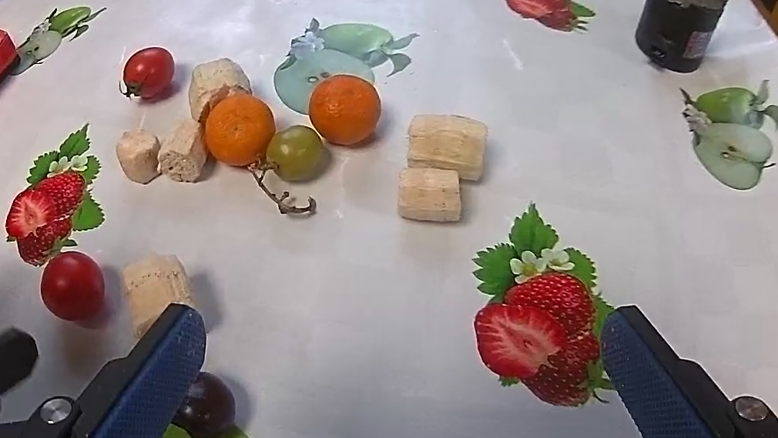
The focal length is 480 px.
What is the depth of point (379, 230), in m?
0.216
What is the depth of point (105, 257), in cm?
19.8
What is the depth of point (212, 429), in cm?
14.3
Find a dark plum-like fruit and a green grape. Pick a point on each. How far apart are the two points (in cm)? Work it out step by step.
Dark plum-like fruit: pixel (206, 411), depth ≈ 14.3 cm
Green grape: pixel (296, 150), depth ≈ 21.8 cm
Offset in the image plane ≈ 9.7 cm
Depth offset = 21.8 − 14.3 = 7.5 cm
Total distance = √(offset in the image plane² + depth offset²) = √(9.7² + 7.5²) = 12.3 cm
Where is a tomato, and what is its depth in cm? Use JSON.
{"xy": [74, 289], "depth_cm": 16.3}
